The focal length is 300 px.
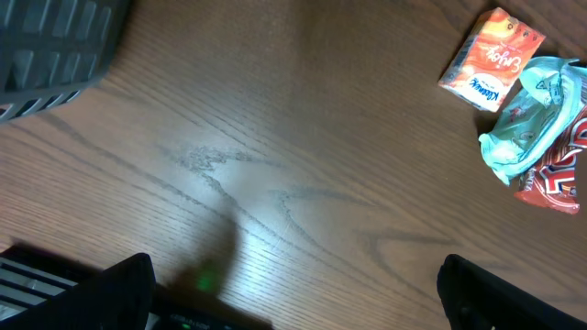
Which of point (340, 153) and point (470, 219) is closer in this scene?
point (340, 153)

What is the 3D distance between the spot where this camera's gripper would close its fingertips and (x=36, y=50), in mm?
194

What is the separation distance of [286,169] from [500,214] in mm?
245

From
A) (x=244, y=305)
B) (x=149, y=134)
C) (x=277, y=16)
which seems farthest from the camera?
(x=244, y=305)

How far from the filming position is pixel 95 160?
30.2 cm

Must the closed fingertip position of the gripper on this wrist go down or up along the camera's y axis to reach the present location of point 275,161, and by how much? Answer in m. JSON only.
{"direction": "up", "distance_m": 0.037}

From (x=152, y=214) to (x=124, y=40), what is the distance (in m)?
0.17

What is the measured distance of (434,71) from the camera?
0.29m

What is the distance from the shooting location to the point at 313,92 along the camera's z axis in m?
0.29

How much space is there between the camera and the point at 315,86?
287mm

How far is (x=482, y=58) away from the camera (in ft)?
0.84

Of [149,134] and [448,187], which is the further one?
[448,187]

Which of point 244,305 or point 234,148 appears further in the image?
point 244,305

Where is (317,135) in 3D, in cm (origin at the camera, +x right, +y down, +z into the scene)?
(2.3, -3.0, 30.1)

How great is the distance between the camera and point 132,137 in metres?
0.30

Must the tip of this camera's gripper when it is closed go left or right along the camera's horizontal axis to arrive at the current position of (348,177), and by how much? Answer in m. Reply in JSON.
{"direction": "right", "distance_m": 0.057}

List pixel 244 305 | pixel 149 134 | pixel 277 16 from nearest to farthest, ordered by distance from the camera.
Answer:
pixel 277 16, pixel 149 134, pixel 244 305

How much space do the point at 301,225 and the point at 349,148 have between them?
99mm

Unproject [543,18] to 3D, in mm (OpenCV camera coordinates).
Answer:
(231, -137, 275)

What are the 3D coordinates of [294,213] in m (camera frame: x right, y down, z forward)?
(-0.001, 0.052, 0.324)

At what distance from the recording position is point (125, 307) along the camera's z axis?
82 mm

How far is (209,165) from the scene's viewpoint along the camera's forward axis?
0.31 metres

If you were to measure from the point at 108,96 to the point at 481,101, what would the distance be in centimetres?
34.7

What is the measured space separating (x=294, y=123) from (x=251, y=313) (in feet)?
0.78

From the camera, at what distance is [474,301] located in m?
0.08

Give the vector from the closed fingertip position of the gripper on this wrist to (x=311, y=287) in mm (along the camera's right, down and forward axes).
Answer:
(20, 111, 257)

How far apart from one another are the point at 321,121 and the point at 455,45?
14.5 cm
